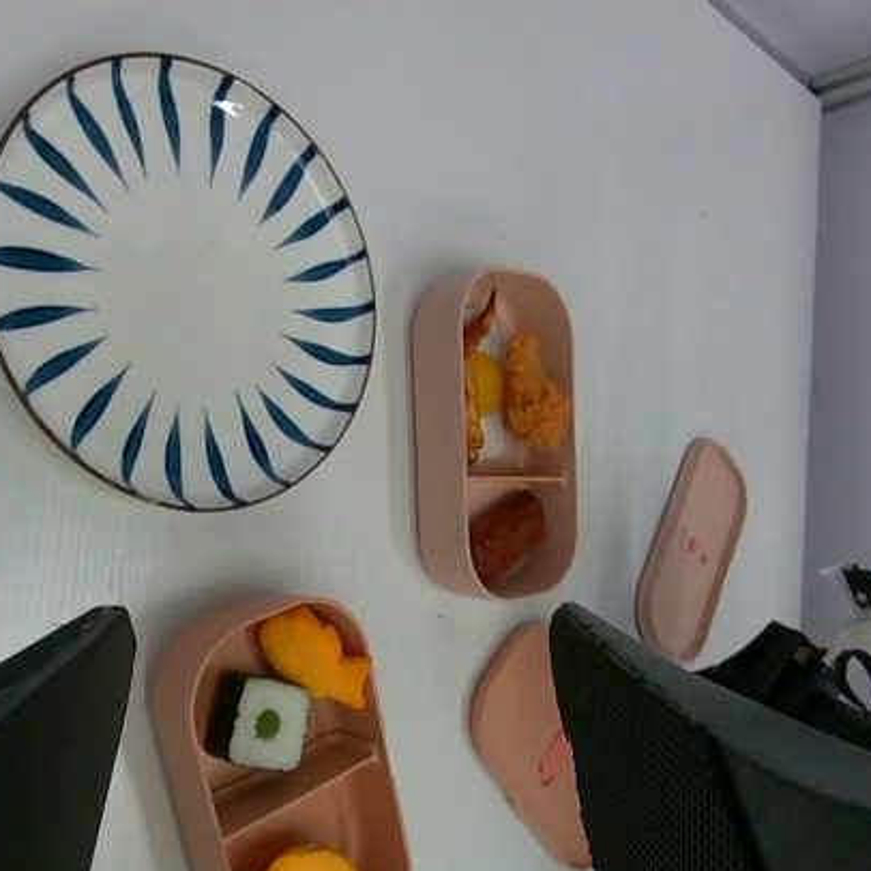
Input: How big is the gap between the gripper tips and the brown sausage near (505,530)? [millimeters] Number only.
Output: 371
Input: Robot, how far are your fingertips from the pink tray near (453,492)? [millimeters] Number only.
Output: 316
Input: How far left or right of the fingertips is the striped plate near (176,284)? [millimeters] Number only. Positive means left.
Output: 73
